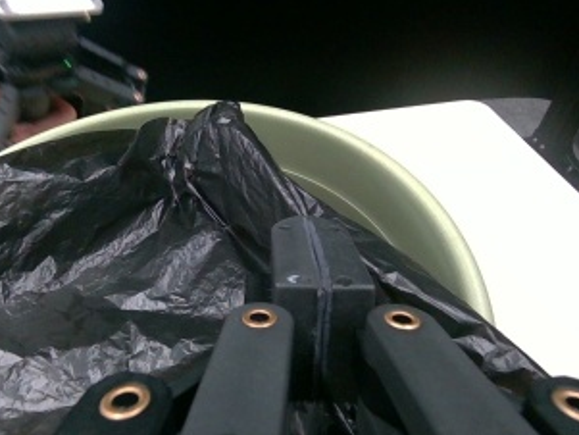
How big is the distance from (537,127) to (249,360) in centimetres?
167.2

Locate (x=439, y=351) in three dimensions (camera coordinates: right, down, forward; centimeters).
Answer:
(2.2, 2.0, 6.4)

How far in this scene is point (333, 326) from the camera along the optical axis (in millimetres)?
79

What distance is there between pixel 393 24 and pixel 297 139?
1088 mm

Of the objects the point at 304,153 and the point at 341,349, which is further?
the point at 304,153

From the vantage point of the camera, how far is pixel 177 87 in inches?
44.17

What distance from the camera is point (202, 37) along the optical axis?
104.7cm

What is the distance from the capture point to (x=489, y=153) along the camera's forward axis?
0.520 metres

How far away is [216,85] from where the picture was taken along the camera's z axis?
1147mm

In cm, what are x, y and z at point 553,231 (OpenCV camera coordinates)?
(26.2, 1.5, 43.2)

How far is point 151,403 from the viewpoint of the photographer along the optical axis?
0.053m

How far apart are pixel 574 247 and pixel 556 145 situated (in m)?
1.210

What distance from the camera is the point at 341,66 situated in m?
1.202

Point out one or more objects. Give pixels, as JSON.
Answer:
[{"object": "bag", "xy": [47, 256]}]

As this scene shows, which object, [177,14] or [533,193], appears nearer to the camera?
[533,193]

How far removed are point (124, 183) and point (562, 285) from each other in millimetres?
385

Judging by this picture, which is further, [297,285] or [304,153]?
[304,153]

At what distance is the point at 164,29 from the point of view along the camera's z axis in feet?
3.317
